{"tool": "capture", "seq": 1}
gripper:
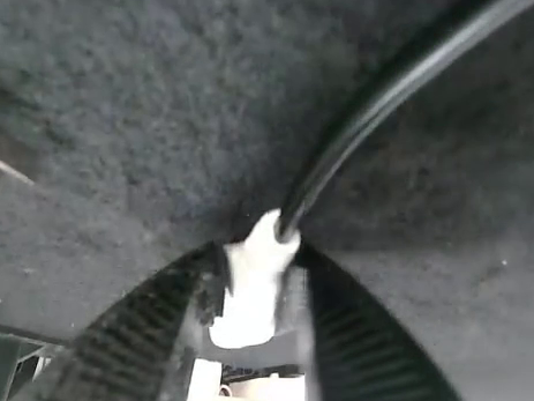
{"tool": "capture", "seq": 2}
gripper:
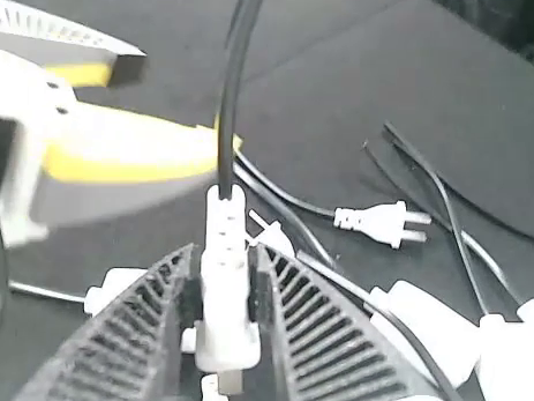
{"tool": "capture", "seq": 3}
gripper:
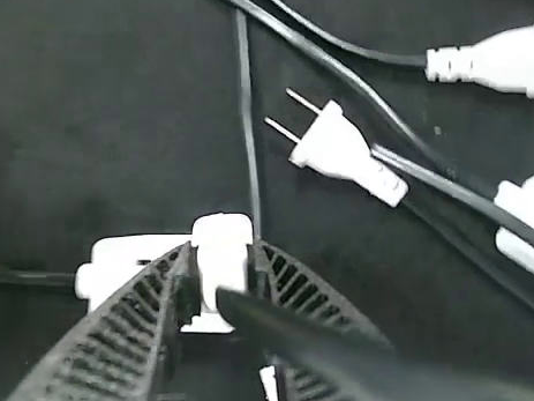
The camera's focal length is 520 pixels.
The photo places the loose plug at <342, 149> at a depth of 178 mm.
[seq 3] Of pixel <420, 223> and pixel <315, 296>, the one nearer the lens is pixel <315, 296>.
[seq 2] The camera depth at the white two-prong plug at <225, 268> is 122 mm.
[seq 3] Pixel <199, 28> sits 205 mm from the camera.
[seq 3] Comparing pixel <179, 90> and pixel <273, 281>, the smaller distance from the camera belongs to pixel <273, 281>.
